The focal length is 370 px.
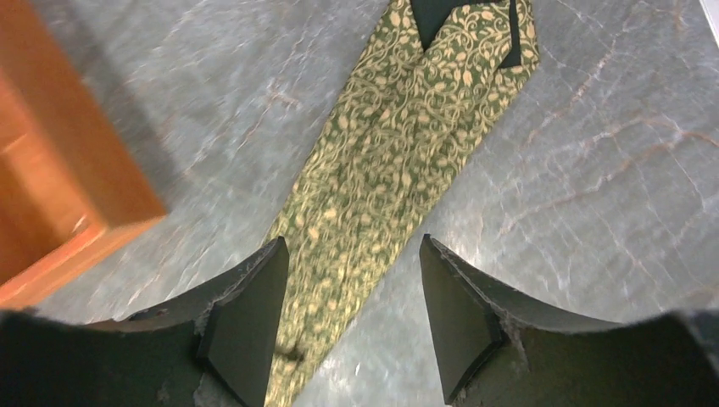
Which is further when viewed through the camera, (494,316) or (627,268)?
(627,268)

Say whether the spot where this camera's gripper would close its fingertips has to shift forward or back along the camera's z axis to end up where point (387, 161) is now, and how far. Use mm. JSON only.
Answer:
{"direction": "forward", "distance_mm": 45}

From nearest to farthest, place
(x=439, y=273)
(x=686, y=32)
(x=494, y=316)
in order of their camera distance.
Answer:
(x=494, y=316) < (x=439, y=273) < (x=686, y=32)

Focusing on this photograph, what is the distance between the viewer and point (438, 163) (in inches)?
7.56

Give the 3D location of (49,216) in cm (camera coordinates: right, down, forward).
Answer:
(-18.8, 0.7, 22.1)

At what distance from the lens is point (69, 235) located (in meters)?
0.222

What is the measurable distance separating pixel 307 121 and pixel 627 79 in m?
0.166

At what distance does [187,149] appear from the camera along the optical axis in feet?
0.694

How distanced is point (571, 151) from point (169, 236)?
9.15 inches

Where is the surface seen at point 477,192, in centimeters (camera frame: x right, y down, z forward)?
(6.5, -0.6, 19.8)

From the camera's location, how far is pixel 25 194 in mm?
220

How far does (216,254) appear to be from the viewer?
21.8 centimetres

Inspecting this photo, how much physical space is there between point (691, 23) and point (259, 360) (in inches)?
9.62

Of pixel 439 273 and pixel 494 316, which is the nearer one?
pixel 494 316

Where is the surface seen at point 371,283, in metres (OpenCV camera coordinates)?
(0.008, 0.045, 0.207)

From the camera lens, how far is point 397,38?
0.187m

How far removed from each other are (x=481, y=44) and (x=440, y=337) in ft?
0.456

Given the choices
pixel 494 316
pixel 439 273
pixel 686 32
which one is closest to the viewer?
pixel 494 316

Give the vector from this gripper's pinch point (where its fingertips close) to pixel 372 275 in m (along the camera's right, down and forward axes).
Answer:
(0.010, 0.023, 0.057)

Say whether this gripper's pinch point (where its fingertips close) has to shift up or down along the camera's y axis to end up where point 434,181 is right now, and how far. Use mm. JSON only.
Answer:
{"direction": "up", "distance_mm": 29}

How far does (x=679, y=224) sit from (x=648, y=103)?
0.066m

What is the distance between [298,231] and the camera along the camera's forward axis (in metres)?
0.207

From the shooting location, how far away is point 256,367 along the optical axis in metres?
0.104

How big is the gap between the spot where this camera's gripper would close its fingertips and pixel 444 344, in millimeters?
54

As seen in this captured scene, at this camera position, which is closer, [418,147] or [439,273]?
[439,273]

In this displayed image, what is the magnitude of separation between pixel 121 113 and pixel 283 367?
0.584 ft

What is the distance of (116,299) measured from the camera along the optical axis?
0.752ft
